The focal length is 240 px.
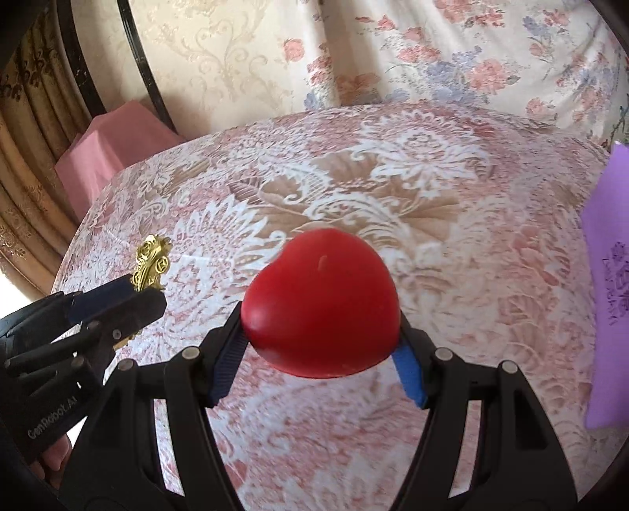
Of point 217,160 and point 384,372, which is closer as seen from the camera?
point 384,372

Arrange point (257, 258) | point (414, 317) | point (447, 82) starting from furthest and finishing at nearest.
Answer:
point (447, 82) → point (257, 258) → point (414, 317)

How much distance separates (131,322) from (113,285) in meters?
0.044

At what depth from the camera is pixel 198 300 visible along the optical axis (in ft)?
0.602

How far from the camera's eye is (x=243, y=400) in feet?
0.435

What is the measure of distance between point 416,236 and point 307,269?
0.131m

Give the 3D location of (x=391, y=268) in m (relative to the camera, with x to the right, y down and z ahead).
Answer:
(0.055, 0.018, 0.175)

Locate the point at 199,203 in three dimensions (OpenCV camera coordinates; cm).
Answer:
(-14.0, -4.9, 26.0)

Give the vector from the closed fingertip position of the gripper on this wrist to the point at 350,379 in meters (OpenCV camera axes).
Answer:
(0.019, 0.048, 0.005)

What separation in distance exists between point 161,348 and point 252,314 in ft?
0.462

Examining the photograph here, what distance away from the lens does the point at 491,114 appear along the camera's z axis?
1.016 ft

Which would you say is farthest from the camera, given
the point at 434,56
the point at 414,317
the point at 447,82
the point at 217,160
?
the point at 447,82

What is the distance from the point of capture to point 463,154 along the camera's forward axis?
9.53 inches

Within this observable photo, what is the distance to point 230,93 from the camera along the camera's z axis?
0.587m

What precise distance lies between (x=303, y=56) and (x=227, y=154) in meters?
0.317

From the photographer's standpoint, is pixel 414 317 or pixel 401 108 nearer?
pixel 414 317

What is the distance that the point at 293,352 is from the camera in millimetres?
84

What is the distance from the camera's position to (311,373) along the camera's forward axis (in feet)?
0.279

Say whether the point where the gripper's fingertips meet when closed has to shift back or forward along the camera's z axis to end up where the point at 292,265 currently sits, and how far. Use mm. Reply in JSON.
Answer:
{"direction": "back", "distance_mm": 37}

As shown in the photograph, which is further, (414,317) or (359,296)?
(414,317)

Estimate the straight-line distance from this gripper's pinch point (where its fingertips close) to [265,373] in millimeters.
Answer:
63

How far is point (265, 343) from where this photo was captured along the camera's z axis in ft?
0.289

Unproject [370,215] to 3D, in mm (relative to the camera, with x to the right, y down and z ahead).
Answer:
(46, -26, 208)

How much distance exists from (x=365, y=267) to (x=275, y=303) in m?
0.036

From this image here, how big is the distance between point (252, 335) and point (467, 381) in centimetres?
8.2

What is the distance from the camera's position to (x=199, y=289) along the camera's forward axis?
0.623 ft

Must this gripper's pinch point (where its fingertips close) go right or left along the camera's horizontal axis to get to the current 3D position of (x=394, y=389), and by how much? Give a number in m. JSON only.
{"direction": "right", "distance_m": 0.046}
